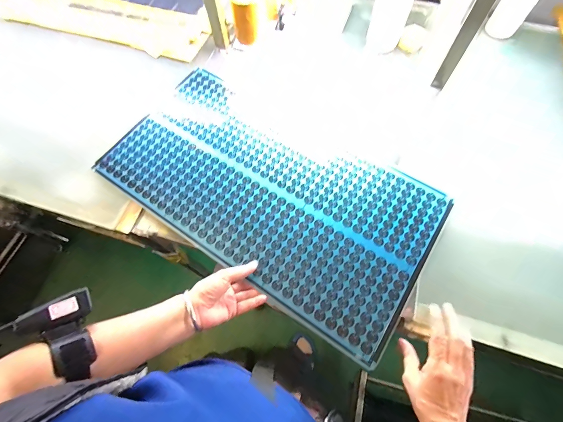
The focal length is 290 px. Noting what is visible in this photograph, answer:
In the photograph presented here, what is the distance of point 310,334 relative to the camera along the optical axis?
1.16m

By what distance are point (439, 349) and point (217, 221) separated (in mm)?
390

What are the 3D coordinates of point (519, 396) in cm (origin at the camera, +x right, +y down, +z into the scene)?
(91.1, 71.0, 110.5)

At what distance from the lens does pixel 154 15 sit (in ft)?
2.66

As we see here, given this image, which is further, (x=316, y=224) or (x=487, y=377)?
(x=487, y=377)

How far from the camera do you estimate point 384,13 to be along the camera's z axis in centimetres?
62.9

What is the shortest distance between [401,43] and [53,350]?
0.86 m

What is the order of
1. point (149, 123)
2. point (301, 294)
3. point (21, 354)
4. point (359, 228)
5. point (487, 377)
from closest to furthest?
point (21, 354), point (301, 294), point (359, 228), point (149, 123), point (487, 377)

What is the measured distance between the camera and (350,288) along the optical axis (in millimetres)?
465

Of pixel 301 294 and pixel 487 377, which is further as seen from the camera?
pixel 487 377

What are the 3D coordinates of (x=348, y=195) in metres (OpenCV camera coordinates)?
(0.125, -0.030, 0.538)

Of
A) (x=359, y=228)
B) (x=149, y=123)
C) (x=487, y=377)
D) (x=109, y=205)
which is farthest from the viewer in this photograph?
(x=487, y=377)

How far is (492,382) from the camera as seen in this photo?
1.17 metres

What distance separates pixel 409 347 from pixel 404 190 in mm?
267

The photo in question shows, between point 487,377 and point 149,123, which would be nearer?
point 149,123

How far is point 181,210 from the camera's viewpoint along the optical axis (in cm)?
54.2

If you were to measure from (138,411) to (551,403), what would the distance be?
1.48m

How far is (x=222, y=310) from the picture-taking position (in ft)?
1.42

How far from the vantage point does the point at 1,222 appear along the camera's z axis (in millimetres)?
684

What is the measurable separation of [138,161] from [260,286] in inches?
14.25

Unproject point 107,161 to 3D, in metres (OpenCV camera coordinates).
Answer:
(-0.354, -0.100, 0.587)

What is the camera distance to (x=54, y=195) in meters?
0.60

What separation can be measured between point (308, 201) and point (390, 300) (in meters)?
0.21
